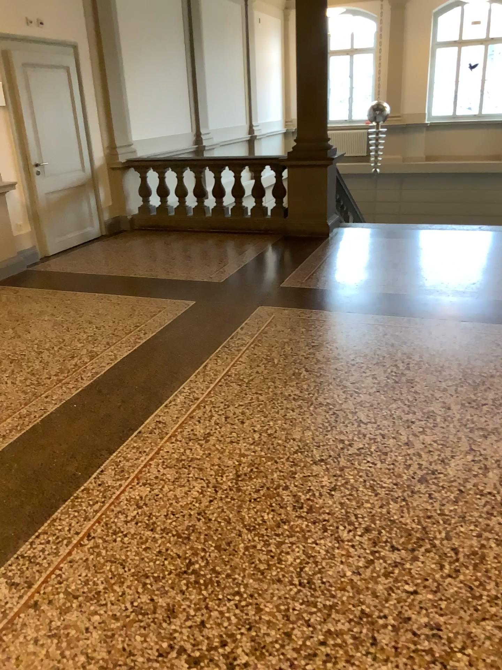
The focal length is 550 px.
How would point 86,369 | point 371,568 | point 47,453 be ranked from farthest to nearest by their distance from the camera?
1. point 86,369
2. point 47,453
3. point 371,568

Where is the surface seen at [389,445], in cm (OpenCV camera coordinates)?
(64, 54, 256)

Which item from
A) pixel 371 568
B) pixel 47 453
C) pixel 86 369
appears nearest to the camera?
pixel 371 568

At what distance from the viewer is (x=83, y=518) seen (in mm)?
2182

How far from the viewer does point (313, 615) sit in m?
1.72

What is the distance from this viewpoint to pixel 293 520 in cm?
212

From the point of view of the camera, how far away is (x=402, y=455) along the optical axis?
8.13ft

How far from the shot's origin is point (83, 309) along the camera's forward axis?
14.8 ft

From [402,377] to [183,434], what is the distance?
1.31 meters

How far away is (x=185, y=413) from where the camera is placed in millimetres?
2891

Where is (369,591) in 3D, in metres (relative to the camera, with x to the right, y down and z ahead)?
(0.38, 0.85, 1.80)

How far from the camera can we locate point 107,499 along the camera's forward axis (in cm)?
228

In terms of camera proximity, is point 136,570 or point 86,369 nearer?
point 136,570

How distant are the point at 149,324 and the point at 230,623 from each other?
2.66 meters

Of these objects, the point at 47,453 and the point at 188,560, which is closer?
the point at 188,560

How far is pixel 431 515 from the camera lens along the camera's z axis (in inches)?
83.0

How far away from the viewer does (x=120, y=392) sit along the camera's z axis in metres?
3.13

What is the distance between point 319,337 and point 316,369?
1.52ft

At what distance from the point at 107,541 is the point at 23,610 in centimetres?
35

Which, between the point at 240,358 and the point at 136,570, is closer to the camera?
the point at 136,570

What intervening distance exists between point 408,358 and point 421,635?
1.94 m

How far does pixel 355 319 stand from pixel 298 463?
1771 millimetres

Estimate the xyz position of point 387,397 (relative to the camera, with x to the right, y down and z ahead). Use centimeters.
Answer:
(73, 37, 296)
